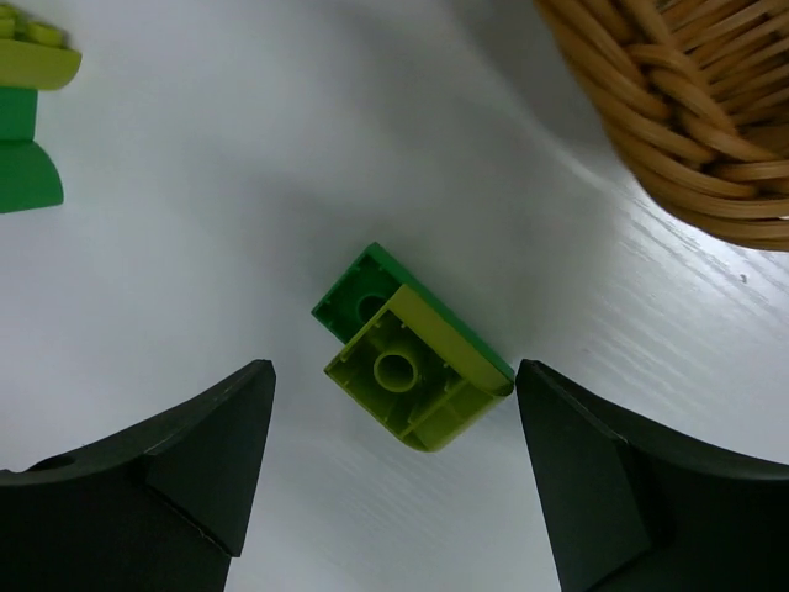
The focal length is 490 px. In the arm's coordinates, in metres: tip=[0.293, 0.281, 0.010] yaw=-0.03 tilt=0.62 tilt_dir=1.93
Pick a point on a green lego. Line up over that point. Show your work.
Green lego: at (409, 366)
Where the gripper would land: (394, 372)
Offset right in the picture ≈ 0.004 m
Offset up in the picture ≈ 0.001 m
Picture right, in the arm's axes = (cos(yaw), sin(yaw)) = (cos(-0.03), sin(-0.03)) = (1.000, -0.030)
Picture up, in the arm's axes = (-sin(yaw), cos(yaw)) = (0.030, 1.000)
Move = offset right × picture right + offset up × picture up = 0.004 × (1.000, -0.030) + 0.001 × (0.030, 1.000) = (0.004, 0.001) m
Goal = tip + move = (0.293, 0.281) + (0.004, 0.001) = (0.297, 0.282) m
Distance to move = √(0.004² + 0.001²) = 0.004 m
Lined up before the move (within 0.02 m)? 0.004 < 0.02, so yes
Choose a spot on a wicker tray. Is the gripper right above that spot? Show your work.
Wicker tray: at (683, 77)
Where the gripper would land: (394, 372)
Offset right in the picture ≈ 0.059 m
Offset up in the picture ≈ 0.076 m
Picture right, in the arm's axes = (cos(yaw), sin(yaw)) = (cos(-0.03), sin(-0.03)) = (1.000, -0.030)
Picture up, in the arm's axes = (-sin(yaw), cos(yaw)) = (0.030, 1.000)
Move = offset right × picture right + offset up × picture up = 0.059 × (1.000, -0.030) + 0.076 × (0.030, 1.000) = (0.061, 0.074) m
Goal = tip + move = (0.293, 0.281) + (0.061, 0.074) = (0.354, 0.355) m
Distance to move = √(0.061² + 0.074²) = 0.096 m
Lined up (within 0.02 m)? 0.096 ≥ 0.02, so no
